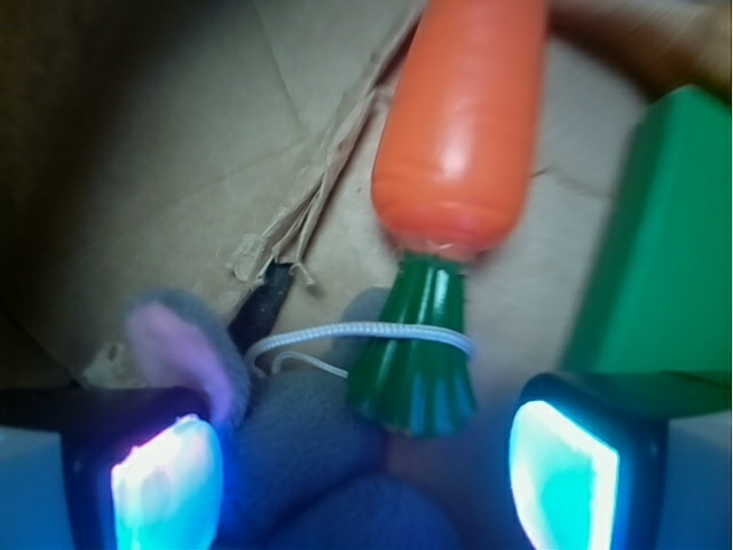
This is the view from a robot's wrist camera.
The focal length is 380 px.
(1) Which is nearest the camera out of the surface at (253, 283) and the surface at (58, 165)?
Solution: Closer: the surface at (253, 283)
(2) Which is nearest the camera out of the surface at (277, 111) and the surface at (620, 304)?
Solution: Closer: the surface at (620, 304)
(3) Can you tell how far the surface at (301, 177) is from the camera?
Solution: About 0.085 m.
